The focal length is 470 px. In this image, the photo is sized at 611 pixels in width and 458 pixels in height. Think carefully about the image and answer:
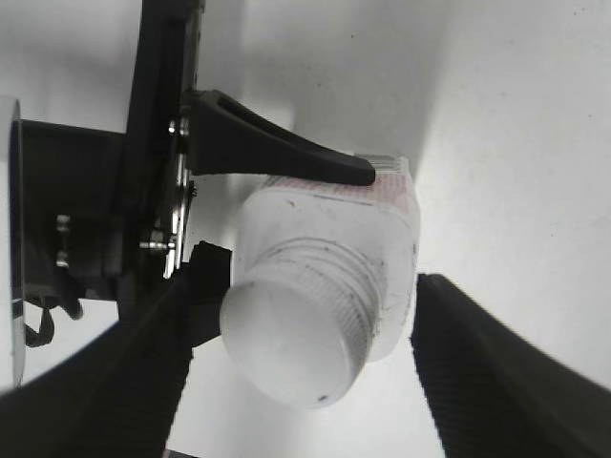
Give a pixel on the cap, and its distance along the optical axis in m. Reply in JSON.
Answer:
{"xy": [297, 339], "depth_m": 0.117}

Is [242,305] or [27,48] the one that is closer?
[242,305]

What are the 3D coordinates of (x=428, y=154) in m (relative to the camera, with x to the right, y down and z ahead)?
(0.058, -0.028, 0.225)

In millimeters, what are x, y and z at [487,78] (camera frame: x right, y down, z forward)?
(79, -59, 209)

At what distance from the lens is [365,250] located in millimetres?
134

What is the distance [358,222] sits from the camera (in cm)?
13.7

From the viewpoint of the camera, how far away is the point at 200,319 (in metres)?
0.178

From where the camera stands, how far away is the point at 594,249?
0.740ft

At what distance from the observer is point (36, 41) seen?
246 millimetres

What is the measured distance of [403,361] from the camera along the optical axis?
10.48 inches

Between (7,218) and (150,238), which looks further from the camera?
(150,238)

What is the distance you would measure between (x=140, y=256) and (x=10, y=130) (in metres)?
0.075

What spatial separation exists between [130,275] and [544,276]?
193mm

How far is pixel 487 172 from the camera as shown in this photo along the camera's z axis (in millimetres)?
223

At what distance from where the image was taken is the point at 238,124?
6.30 inches

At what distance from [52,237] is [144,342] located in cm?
7.7

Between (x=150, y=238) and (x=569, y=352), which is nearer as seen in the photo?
(x=150, y=238)

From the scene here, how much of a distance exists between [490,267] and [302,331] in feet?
0.506
